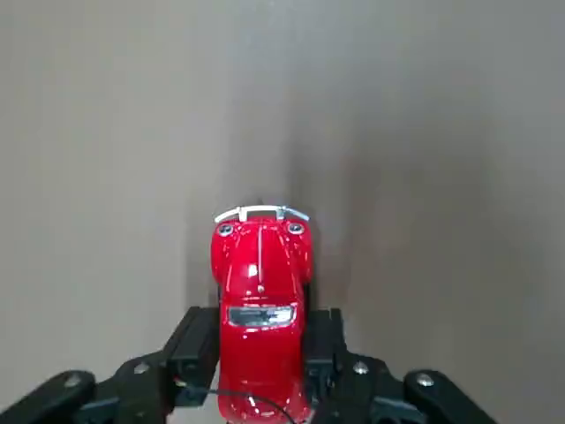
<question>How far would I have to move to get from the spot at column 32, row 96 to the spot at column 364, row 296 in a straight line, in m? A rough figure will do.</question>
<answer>That's roughly 0.21 m.</answer>
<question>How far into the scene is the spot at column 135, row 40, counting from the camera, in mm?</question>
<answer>179 mm, roughly.</answer>
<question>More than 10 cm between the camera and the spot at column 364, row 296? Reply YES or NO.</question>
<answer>YES.</answer>
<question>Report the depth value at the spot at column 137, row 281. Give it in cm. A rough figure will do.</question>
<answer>The spot at column 137, row 281 sits about 18 cm away.</answer>
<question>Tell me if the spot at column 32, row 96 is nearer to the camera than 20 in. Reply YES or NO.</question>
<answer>YES.</answer>
